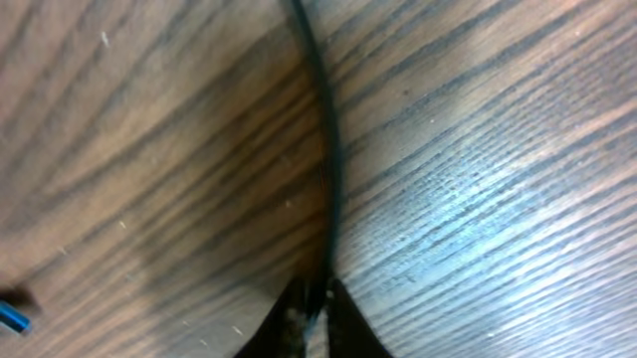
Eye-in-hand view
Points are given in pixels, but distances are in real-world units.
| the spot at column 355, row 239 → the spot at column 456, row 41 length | 2 inches |
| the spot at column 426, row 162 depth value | 3 inches |
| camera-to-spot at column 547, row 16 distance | 3 inches |
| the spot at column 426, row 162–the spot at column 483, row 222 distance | 1 inch |
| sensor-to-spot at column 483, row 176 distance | 3 inches |
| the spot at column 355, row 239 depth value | 3 inches |
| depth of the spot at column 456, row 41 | 3 inches |
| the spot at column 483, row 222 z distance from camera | 3 inches |
